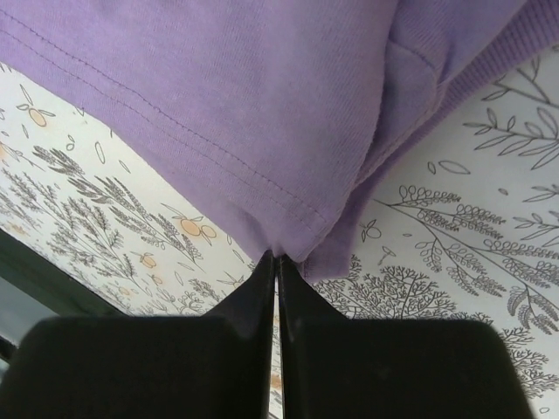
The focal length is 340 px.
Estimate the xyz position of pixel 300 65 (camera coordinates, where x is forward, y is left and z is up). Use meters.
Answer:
(0.091, -0.005, 0.040)

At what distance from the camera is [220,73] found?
0.353 ft

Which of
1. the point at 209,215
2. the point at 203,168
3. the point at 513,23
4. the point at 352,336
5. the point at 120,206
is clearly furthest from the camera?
the point at 120,206

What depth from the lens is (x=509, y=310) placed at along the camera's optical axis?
0.13m

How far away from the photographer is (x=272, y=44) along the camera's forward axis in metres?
0.09

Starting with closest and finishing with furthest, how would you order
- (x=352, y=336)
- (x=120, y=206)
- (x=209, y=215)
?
(x=352, y=336)
(x=209, y=215)
(x=120, y=206)

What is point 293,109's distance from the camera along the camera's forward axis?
0.10 metres

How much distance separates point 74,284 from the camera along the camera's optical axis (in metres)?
0.30

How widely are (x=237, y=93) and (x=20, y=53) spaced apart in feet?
0.31

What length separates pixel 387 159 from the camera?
0.11 metres

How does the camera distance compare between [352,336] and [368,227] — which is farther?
[368,227]

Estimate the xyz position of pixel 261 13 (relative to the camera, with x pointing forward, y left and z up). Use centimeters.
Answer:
(9.0, 0.5, 5.3)

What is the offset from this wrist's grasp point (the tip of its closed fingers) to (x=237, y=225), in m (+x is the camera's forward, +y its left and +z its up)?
(0.002, 0.017, 0.014)

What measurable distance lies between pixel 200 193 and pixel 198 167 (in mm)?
20

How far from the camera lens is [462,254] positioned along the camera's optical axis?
0.404 feet

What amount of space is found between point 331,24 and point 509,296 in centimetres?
11.7

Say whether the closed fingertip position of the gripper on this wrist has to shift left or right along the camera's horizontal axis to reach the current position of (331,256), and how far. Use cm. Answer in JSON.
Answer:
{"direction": "right", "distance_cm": 2.3}

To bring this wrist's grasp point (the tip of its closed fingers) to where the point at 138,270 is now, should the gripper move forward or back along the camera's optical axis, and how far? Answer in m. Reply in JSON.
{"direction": "forward", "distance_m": 0.083}

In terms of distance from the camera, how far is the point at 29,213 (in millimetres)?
238

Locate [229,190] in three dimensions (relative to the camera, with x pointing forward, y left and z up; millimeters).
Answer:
(128, 19, 8)

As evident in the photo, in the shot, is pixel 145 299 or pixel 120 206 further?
pixel 145 299

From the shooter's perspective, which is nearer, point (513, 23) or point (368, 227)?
point (513, 23)

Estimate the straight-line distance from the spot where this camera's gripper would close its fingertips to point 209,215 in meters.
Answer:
0.04

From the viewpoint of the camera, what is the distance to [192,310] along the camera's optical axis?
24.3cm

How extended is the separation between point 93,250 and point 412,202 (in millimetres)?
218

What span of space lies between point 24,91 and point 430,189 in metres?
0.18

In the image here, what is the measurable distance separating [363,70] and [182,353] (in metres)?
0.08
